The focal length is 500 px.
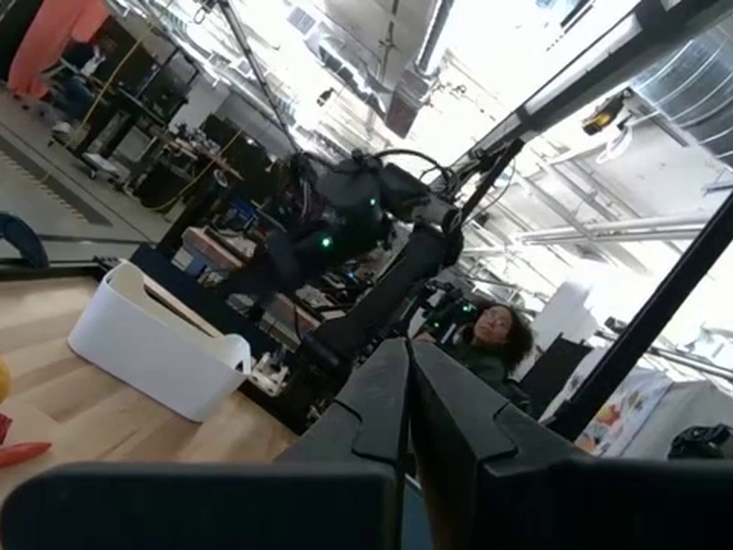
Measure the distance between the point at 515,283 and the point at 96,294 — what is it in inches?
197.30

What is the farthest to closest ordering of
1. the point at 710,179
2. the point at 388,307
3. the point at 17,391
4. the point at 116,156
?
1. the point at 116,156
2. the point at 710,179
3. the point at 388,307
4. the point at 17,391

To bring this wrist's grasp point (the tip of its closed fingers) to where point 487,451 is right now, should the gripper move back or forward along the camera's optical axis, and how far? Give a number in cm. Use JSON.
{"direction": "back", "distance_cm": 4.9}

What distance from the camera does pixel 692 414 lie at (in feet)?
9.065

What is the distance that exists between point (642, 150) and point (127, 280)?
380.4cm

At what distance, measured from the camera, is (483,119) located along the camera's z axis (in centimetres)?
443.3

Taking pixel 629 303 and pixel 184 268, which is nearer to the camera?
pixel 184 268

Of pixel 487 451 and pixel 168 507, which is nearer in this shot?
pixel 168 507

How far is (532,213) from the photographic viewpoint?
5.056 meters

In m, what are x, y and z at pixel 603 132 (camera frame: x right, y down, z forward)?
(1.710, -1.027, 3.552)

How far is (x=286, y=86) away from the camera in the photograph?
5015mm

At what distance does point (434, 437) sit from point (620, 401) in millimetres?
3828

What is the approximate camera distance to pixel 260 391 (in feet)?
2.484

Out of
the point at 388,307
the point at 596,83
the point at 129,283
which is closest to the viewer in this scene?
the point at 129,283

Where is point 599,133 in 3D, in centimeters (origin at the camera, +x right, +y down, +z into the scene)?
(169.2, -102.6, 358.5)

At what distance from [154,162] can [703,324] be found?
5.473m

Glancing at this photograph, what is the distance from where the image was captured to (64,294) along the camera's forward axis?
62.2 cm

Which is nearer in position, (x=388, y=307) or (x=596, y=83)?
(x=388, y=307)

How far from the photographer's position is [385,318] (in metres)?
0.768

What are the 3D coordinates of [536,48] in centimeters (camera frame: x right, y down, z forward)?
(106.8, -142.2, 309.9)

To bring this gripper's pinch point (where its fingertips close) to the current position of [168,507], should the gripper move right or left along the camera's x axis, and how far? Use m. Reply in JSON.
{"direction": "left", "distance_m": 0.024}

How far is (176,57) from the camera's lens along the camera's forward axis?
475.0 centimetres

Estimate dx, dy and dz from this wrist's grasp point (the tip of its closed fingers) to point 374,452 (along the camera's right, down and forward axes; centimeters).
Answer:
(-0.9, 0.1, -5.0)

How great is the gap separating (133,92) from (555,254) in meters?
4.426

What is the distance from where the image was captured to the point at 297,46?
195.40 inches

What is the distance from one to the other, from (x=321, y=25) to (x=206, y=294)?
411.3 centimetres

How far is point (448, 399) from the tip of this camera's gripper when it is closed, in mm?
34
